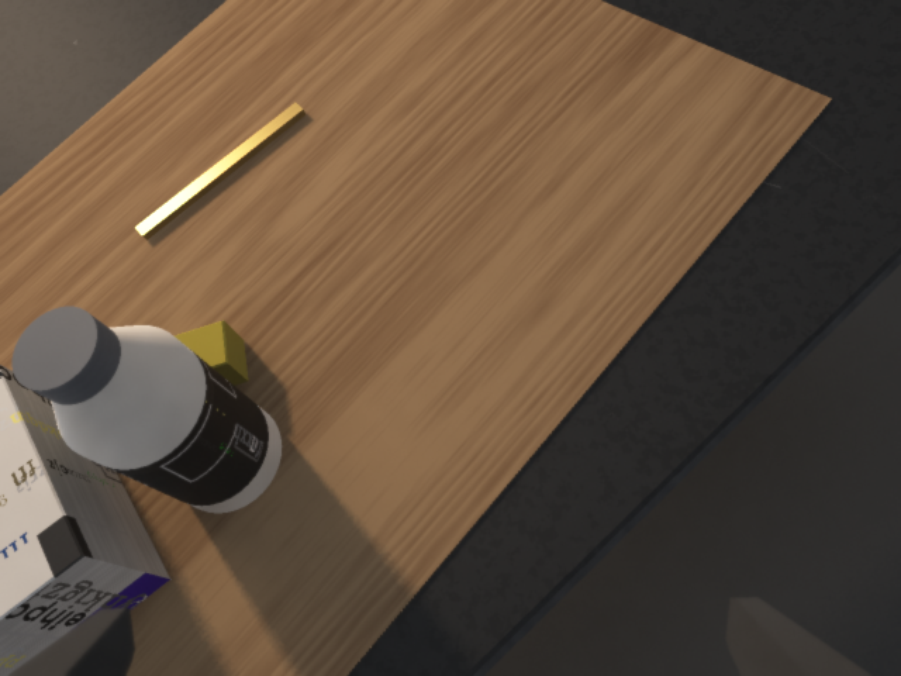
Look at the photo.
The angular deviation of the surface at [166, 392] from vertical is 29 degrees.
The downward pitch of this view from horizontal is 62 degrees.
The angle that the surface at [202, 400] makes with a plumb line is 0 degrees.
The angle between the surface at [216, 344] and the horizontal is 1 degree.
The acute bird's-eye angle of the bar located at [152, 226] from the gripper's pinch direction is 40 degrees.
